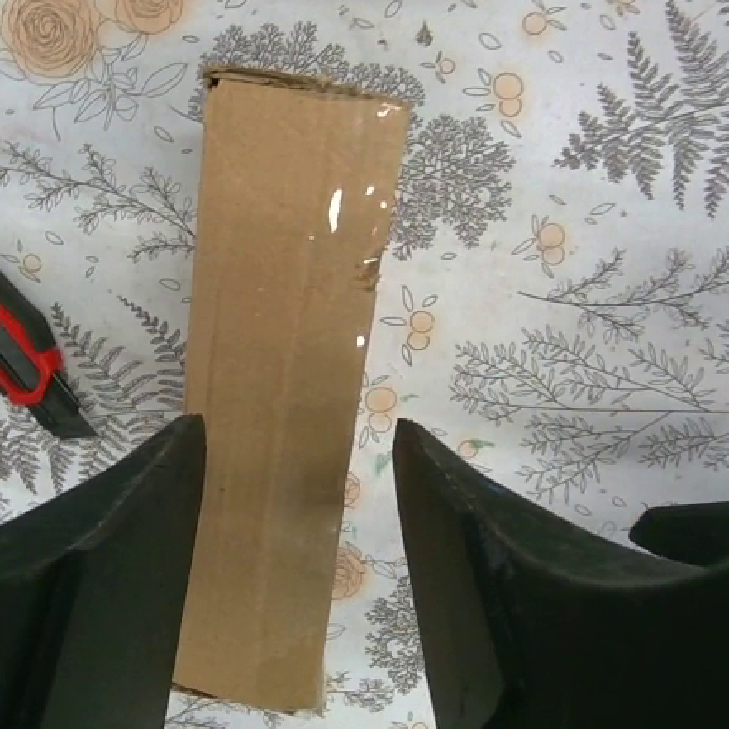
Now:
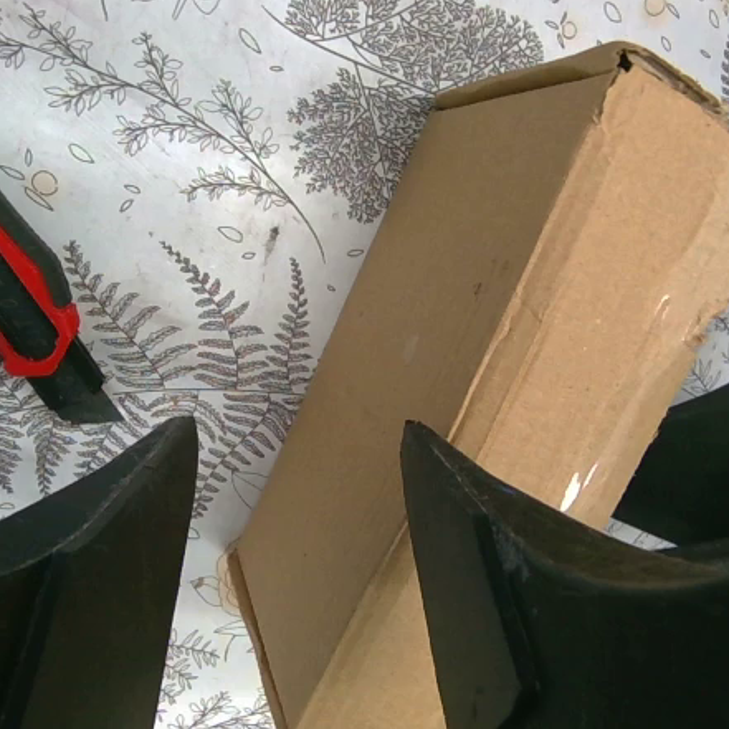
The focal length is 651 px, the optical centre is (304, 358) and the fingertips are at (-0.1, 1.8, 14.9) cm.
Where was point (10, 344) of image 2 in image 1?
[12, 382]
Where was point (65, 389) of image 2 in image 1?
[53, 413]
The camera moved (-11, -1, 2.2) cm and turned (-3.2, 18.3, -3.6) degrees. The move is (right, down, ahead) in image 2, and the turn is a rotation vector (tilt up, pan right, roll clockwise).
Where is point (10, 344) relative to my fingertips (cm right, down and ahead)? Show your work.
Same point in image 1: (12, 382)
Lens distortion: small
Without the rotation = (12, 382) rotated by (3.2, -18.3, 3.6) degrees = (-292, 316)
Disparity in x = -292 - 10 = -302 px
Pixels from centre = -292 - 304 = -596 px
Depth = (focal length · move right - pixels from centre · move ahead) / disparity = (651 · (-11) - (-596) · 2.2) / (-302) = (-7161 - (-1311.2)) / (-302) = -5849.8 / (-302) = 19.4 cm
Right of the camera = (x - centre x) · depth / focal length = (10 - 304) · 19.4 / 651 = -8.8 cm
Down from the camera = (y - centre y) · depth / focal length = (344 - 358) · 19.4 / 651 = -0.4 cm
Offset = (right, down, depth) - fingertips = (-8.8, -0.4, 19.4) - (-0.1, 1.8, 14.9) = (-8.7, -2.2, 4.5) cm
Between the fingers? no
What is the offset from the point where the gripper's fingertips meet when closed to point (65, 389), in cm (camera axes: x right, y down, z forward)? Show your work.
Same point in image 1: (53, 413)
Lens distortion: small
Without the rotation = (53, 413) rotated by (3.2, -18.3, 3.6) degrees = (-232, 357)
Disparity in x = -232 - 65 = -297 px
Pixels from centre = -232 - 304 = -536 px
Depth = (focal length · move right - pixels from centre · move ahead) / disparity = (651 · (-11) - (-536) · 2.2) / (-297) = (-7161 - (-1179.2)) / (-297) = -5981.8 / (-297) = 20.1 cm
Right of the camera = (x - centre x) · depth / focal length = (65 - 304) · 20.1 / 651 = -7.4 cm
Down from the camera = (y - centre y) · depth / focal length = (389 - 358) · 20.1 / 651 = 1.0 cm
Offset = (right, down, depth) - fingertips = (-7.4, 1.0, 20.1) - (-0.1, 1.8, 14.9) = (-7.3, -0.8, 5.2) cm
Between the fingers? no
